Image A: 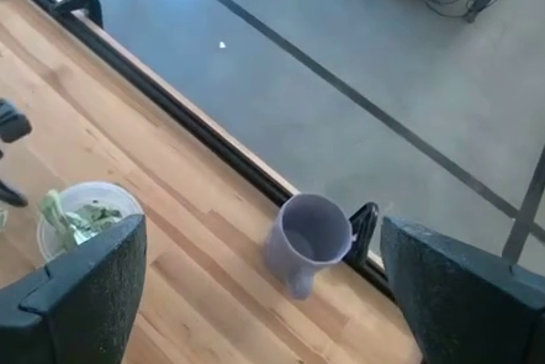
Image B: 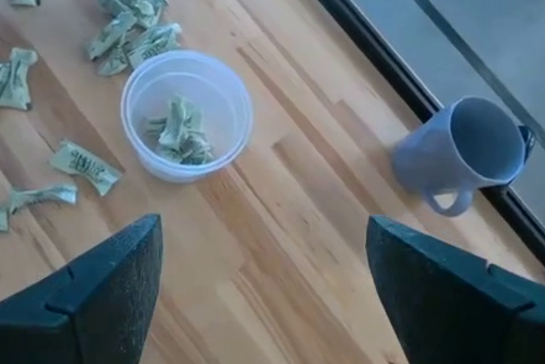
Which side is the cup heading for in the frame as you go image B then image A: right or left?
Left

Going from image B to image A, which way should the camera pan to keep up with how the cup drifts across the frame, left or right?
Left

